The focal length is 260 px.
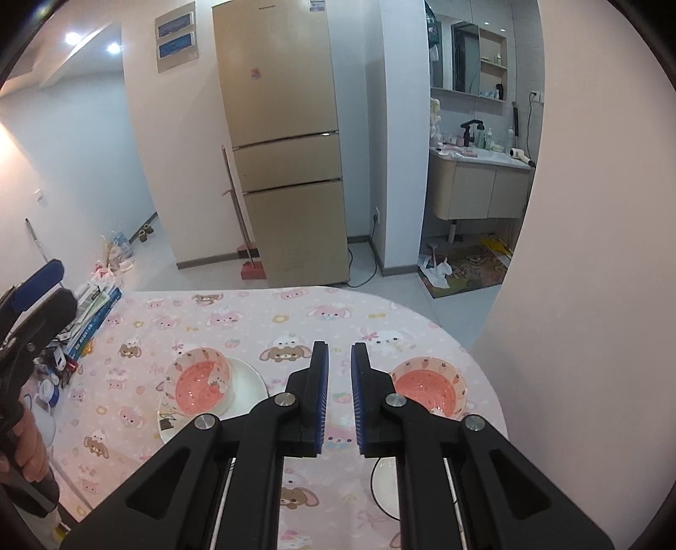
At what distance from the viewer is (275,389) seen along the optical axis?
16.07 inches

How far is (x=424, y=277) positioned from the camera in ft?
5.590

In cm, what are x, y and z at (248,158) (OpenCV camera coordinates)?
(-42.6, -59.7, 110.6)

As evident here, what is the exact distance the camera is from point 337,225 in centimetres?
139.4

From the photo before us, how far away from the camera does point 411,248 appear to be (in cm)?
163.6

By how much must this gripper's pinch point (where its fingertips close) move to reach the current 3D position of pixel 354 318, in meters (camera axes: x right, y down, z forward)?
(0.035, 0.036, 0.397)

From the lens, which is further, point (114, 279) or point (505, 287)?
point (114, 279)

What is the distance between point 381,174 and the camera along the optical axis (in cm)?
141.8

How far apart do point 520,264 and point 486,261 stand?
1.604m

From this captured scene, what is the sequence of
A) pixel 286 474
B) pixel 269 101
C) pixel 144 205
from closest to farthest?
pixel 286 474 < pixel 269 101 < pixel 144 205

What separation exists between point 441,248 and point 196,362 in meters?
1.951

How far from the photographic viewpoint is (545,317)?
362mm

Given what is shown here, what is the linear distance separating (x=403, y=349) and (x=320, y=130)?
3.421 ft

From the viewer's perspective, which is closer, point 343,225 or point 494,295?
point 343,225

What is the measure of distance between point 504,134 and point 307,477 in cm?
229.5

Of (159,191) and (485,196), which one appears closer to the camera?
(485,196)

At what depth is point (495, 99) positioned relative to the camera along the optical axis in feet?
4.177

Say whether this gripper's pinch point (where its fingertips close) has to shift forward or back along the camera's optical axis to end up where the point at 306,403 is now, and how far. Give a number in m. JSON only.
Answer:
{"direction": "back", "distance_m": 0.051}

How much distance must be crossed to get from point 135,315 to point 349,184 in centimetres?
159.4

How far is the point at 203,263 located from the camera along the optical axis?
202.1 cm

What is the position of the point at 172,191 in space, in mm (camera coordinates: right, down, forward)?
(-1238, -681, 1585)

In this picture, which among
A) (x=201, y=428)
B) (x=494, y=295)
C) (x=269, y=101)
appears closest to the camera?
(x=201, y=428)

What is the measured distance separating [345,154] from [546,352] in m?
1.659

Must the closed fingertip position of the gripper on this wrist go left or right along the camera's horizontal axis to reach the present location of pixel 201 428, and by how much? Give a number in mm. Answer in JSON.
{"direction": "left", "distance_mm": 41}

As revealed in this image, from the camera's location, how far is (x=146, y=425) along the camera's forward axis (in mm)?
330

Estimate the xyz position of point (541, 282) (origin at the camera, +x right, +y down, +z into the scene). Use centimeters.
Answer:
(37.6, 0.1, 36.7)

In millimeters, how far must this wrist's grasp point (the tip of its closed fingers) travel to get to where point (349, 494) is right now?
288
